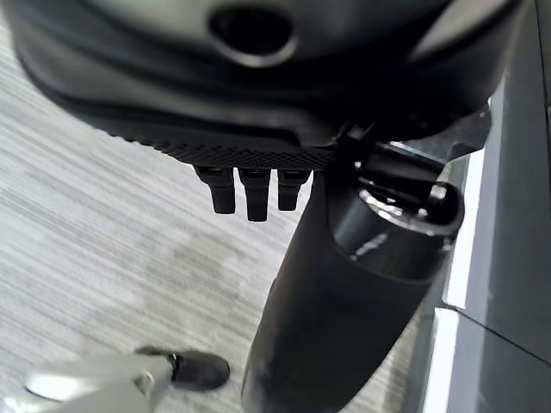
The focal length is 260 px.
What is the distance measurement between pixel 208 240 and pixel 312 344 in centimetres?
54.1

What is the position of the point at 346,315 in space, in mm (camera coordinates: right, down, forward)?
(16, 27, 71)

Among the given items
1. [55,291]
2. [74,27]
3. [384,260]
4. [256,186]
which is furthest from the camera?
[55,291]

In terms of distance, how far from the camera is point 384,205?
6.3cm

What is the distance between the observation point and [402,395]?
612 mm

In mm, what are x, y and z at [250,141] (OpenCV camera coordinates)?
(-9, -19, 64)

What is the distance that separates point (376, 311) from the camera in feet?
0.224

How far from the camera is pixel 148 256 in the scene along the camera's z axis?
0.544 m

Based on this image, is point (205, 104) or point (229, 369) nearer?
point (205, 104)

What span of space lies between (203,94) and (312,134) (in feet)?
0.081

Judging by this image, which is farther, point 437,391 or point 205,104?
point 437,391

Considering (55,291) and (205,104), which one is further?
(55,291)

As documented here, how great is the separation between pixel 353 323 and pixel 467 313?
2.079 feet

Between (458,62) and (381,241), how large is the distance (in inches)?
1.49

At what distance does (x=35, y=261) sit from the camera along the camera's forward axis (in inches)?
19.22

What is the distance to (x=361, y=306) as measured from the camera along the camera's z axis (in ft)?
0.227

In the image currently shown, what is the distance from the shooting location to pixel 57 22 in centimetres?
4.3

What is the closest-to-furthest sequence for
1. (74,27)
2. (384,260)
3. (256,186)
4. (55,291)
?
(74,27) < (384,260) < (256,186) < (55,291)

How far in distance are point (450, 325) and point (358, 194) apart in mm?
625

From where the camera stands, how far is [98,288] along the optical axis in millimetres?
504

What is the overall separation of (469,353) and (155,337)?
24.80 inches

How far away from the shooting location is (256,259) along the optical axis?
61.0 centimetres

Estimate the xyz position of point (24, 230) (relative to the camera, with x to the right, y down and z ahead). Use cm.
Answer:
(-50.1, 2.2, 49.6)
